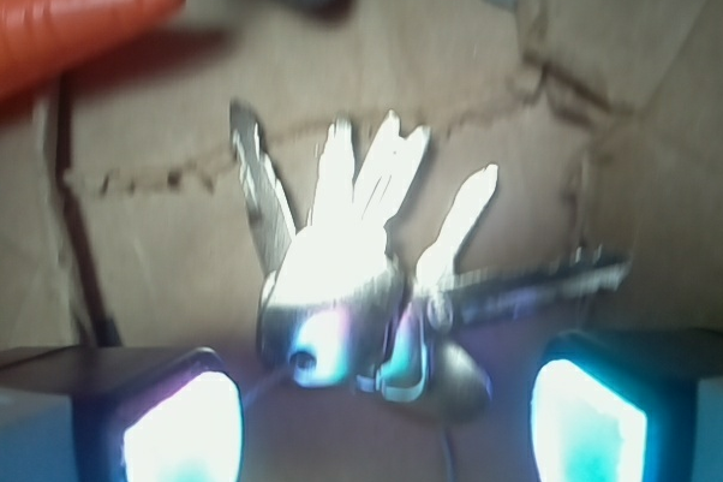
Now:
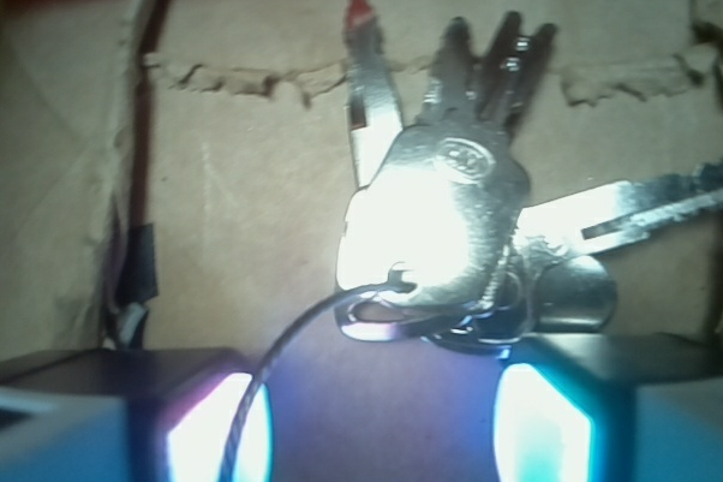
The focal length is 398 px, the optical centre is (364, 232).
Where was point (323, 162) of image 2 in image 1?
[236, 236]
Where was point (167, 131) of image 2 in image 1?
[101, 236]
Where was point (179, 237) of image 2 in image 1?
[137, 323]
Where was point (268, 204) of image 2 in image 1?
[201, 281]
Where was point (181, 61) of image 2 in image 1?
[95, 173]
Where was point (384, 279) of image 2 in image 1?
moved
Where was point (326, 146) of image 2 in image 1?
[234, 221]
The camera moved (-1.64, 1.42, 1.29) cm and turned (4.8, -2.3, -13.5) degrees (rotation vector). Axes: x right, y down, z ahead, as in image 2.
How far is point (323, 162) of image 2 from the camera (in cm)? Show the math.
In image 1: (236, 236)
Lens distortion: small
Corrected for the turn = (236, 236) rotated by (-4.8, 2.3, 13.5) degrees = (252, 241)
Parallax in y = 241 - 162 = 79 px
Pixels from centre = 241 - 232 = 9 px
Depth = (focal length * move down - pixels from centre * move ahead) / parallax = (398 * 1.42 - 9 * 1.29) / 79 = (565.16 - 11.61) / 79 = 553.55 / 79 = 7.0 cm
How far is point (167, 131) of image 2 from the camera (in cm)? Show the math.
In image 1: (101, 236)
Lens distortion: too large to triangulate
Estimated depth ~ 7.4 cm
